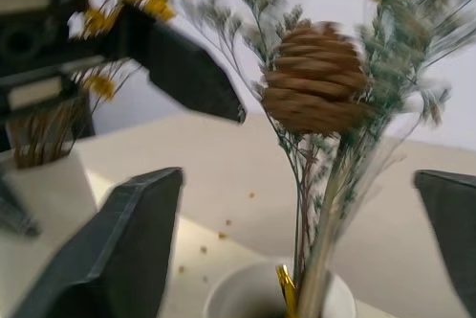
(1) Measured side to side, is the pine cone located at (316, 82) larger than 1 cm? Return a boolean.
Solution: True
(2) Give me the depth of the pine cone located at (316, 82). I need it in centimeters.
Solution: ~11.4 cm.
